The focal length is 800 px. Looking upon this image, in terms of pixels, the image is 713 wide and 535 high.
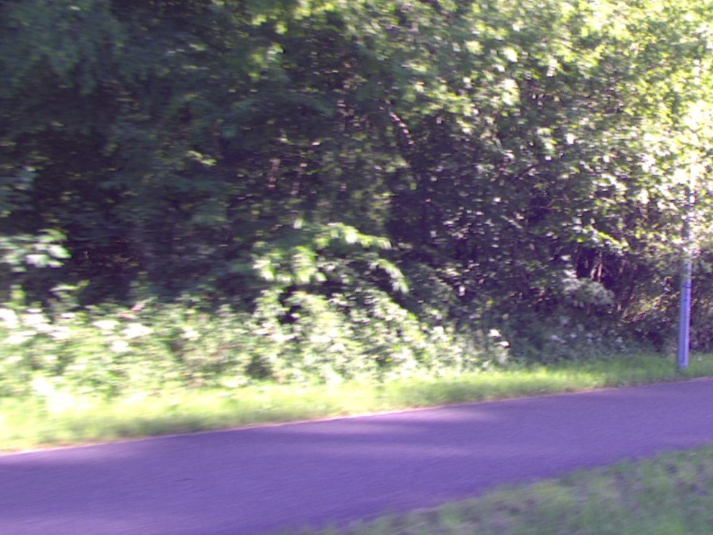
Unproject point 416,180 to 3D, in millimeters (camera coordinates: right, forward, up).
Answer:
(931, 12198, 1269)

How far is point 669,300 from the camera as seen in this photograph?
1457 cm

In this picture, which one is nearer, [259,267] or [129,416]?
[129,416]

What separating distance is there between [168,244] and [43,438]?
365cm

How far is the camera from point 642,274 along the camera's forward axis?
52.1 feet

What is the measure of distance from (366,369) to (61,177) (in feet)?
28.7

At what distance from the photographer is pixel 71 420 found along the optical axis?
746 centimetres

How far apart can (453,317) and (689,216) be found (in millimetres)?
4047

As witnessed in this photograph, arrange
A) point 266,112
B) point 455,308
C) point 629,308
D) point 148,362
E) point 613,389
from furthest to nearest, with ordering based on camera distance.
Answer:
point 629,308 → point 455,308 → point 266,112 → point 613,389 → point 148,362

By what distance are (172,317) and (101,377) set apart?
1.12 metres

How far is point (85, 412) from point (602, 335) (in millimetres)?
8889

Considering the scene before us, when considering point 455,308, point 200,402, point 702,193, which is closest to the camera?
point 200,402

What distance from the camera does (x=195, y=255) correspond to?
34.0 ft

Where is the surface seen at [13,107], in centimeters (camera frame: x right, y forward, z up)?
(-477, 1238, 217)

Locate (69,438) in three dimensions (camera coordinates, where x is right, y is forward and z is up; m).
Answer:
(-2.32, 7.03, -1.37)

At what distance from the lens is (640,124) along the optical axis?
9953mm

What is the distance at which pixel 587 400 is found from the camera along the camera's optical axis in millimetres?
9262

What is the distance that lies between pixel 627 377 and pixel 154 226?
6.72m

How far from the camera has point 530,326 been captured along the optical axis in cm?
1210

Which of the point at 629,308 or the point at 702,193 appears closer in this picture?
the point at 702,193

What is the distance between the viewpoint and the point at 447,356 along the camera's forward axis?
1066 cm

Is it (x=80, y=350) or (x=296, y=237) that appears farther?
(x=296, y=237)

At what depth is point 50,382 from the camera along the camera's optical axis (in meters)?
8.18
